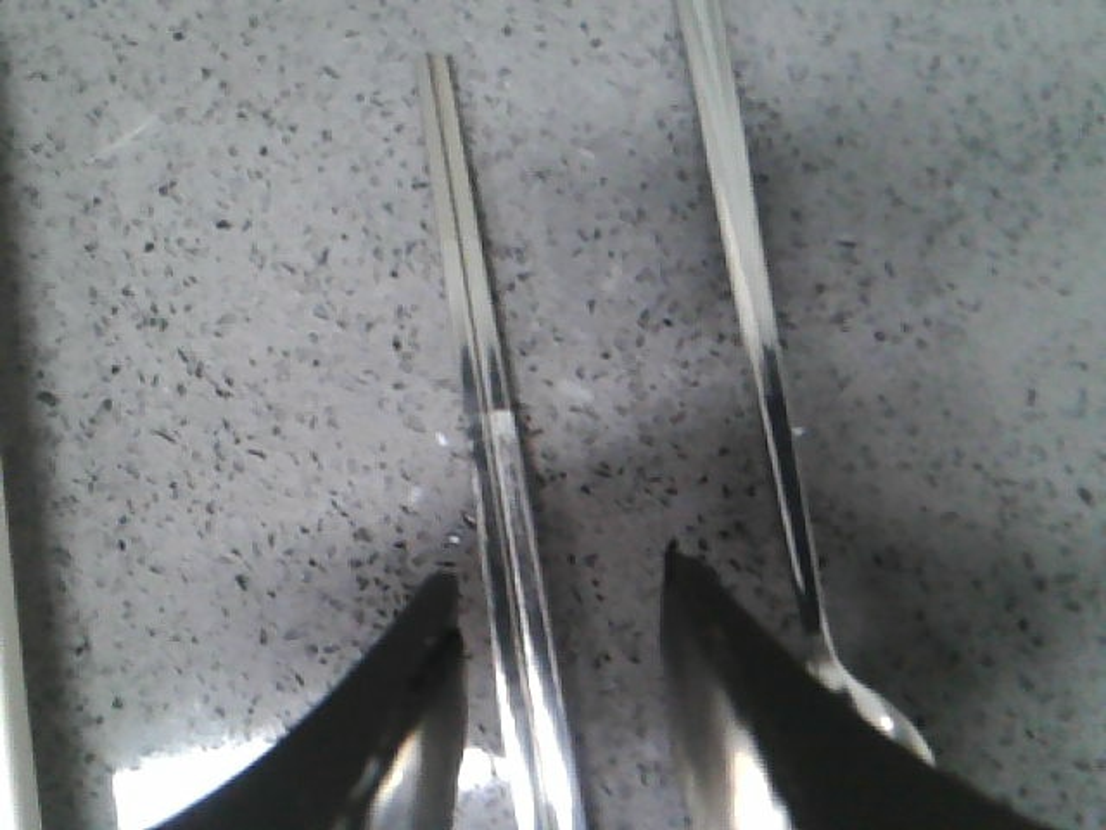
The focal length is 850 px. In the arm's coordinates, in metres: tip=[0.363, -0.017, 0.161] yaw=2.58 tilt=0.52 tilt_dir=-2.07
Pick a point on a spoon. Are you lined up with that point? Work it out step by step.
Spoon: at (700, 44)
Spot straight below the gripper: (578, 600)
Error right in the image: about 0.029 m
Error up in the image: about 0.112 m
Image right, in the arm's axes = (cos(yaw), sin(yaw)) = (cos(2.58), sin(2.58)) = (-0.846, 0.533)
Image up, in the arm's axes = (-sin(yaw), cos(yaw)) = (-0.533, -0.846)
Move = error right * image right + error up * image up = 0.029 * (-0.846, 0.533) + 0.112 * (-0.533, -0.846) = (-0.084, -0.079) m
Target = tip + move = (0.363, -0.017) + (-0.084, -0.079) = (0.279, -0.096) m
Distance to move = sqrt((-0.084)^2 + (-0.079)^2) = 0.115 m
Lined up (within 0.02 m)? 0.115 >= 0.02, so no
